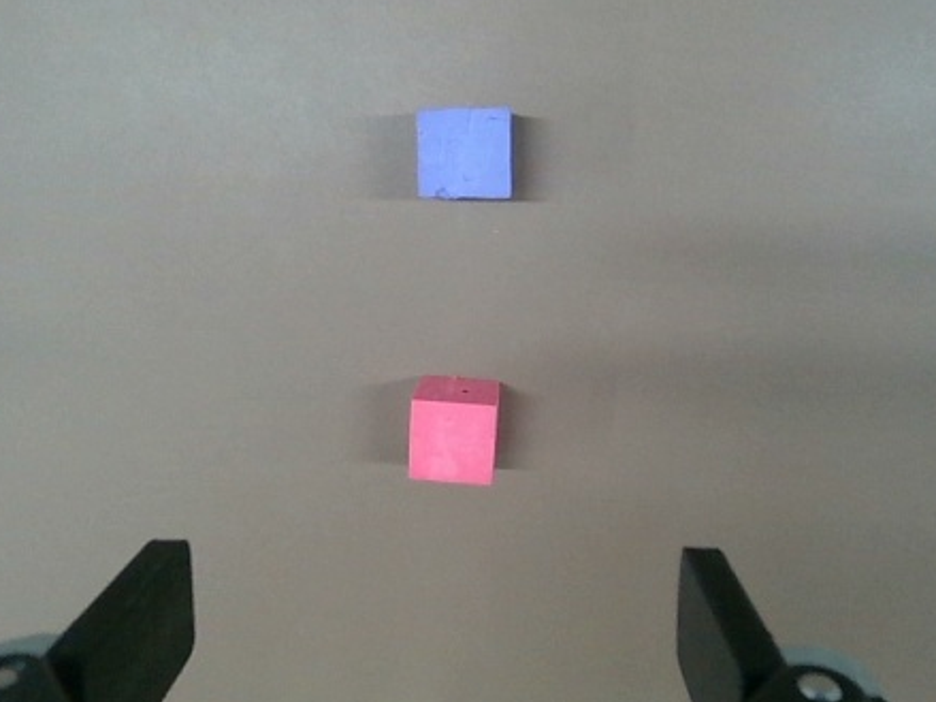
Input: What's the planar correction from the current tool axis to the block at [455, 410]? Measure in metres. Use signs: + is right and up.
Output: [-0.014, -0.063]
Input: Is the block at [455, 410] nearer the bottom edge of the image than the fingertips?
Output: no
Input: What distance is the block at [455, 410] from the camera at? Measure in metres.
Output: 0.577
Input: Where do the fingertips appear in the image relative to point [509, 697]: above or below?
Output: above
